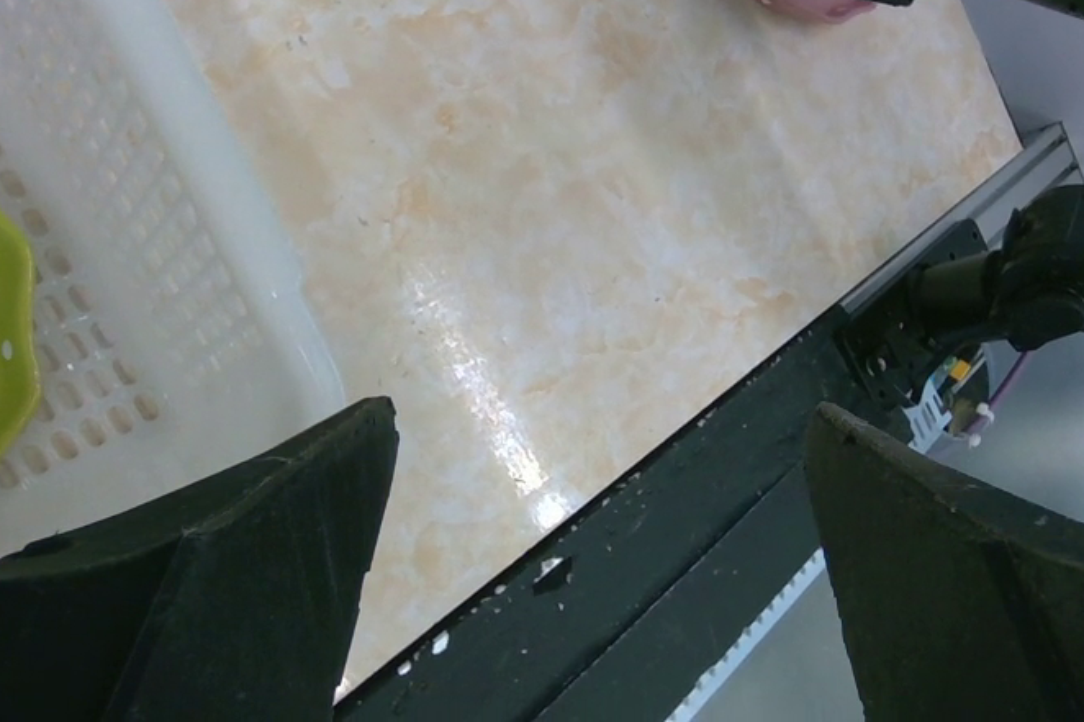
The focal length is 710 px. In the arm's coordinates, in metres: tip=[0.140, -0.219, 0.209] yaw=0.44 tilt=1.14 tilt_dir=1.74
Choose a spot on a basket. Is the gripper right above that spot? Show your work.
Basket: pixel (38, 63)
Going straight down, the gripper lands at: (371, 446)
Gap right in the picture ≈ -0.129 m
Gap up in the picture ≈ 0.122 m
Picture right, in the arm's axes = (cos(yaw), sin(yaw)) = (cos(0.44), sin(0.44)) = (0.905, 0.426)
Picture up, in the arm's axes = (-sin(yaw), cos(yaw)) = (-0.426, 0.905)
Move = gap right · picture right + gap up · picture up = -0.129 · (0.905, 0.426) + 0.122 · (-0.426, 0.905) = (-0.169, 0.055) m
New position = tip + move = (0.140, -0.219) + (-0.169, 0.055) = (-0.029, -0.164) m
Length of the move = √((-0.169)² + 0.055²) = 0.178 m
Lined up (within 0.02 m)? 0.178 ≥ 0.02, so no
